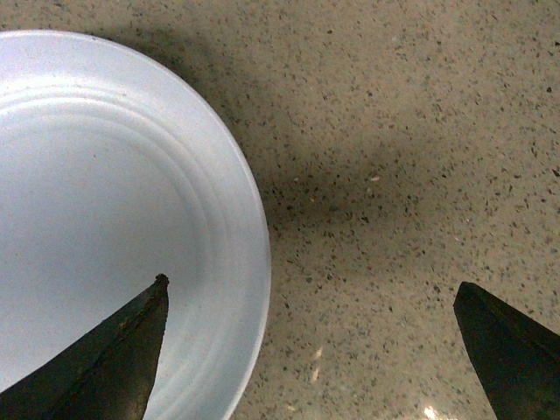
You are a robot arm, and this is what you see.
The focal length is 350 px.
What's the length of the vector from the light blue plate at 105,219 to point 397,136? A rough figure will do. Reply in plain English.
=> Between the light blue plate at 105,219 and point 397,136, the distance is 15 cm.
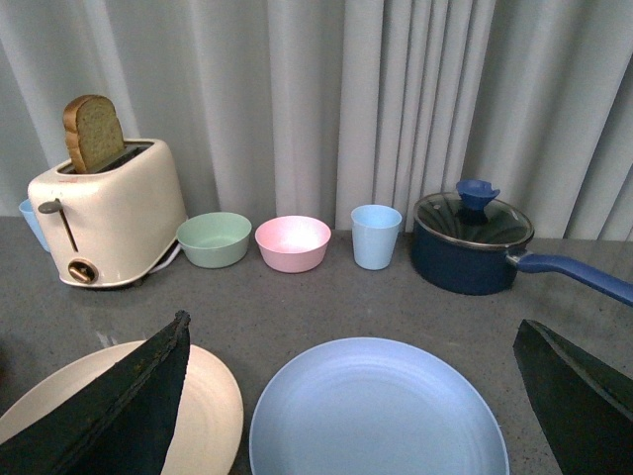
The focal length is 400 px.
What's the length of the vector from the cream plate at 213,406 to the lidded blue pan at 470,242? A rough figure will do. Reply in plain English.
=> Between the cream plate at 213,406 and the lidded blue pan at 470,242, the distance is 36 cm.
